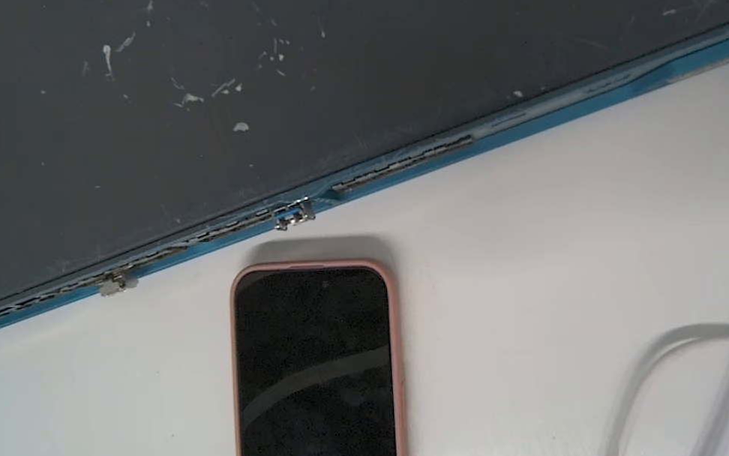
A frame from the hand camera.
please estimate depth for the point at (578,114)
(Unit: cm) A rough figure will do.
20cm
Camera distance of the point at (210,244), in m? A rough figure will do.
0.24m
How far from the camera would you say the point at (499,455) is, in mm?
207mm
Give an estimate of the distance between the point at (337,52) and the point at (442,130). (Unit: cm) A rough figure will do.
5cm
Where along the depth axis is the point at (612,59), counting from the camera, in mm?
155mm
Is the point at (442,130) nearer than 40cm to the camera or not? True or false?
true
